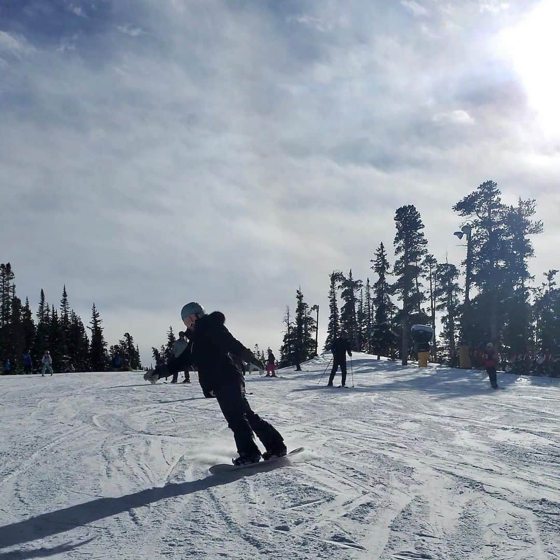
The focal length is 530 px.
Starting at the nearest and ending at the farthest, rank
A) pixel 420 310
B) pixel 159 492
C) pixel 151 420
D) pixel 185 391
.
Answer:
pixel 159 492 < pixel 151 420 < pixel 185 391 < pixel 420 310

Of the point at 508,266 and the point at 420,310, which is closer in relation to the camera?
the point at 508,266

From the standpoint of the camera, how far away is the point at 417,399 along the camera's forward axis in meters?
14.1

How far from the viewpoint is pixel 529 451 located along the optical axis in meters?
6.37

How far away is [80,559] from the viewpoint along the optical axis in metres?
3.19

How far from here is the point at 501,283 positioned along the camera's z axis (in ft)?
127

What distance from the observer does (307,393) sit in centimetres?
1573

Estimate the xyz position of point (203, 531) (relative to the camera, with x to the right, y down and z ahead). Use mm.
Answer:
(-532, 1737, 3645)

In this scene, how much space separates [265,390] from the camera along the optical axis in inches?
695

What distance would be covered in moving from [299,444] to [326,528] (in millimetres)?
3296

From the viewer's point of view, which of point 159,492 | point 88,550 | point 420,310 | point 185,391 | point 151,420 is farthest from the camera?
point 420,310

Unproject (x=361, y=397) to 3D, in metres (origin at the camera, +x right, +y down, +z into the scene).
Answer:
(2.19, 3.17, 14.14)

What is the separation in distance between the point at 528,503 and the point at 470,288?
39.7 m

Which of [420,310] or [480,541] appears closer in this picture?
[480,541]

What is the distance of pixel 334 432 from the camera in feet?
26.0

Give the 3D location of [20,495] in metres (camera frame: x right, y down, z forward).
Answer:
(-2.28, 1.89, 4.62)

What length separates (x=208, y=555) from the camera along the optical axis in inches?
126

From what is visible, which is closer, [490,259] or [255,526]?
[255,526]

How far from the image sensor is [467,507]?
407 cm

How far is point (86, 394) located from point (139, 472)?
37.1 feet

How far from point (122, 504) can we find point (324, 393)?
11.8 m

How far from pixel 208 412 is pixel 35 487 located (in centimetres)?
597

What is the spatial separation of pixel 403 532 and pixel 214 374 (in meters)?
2.67
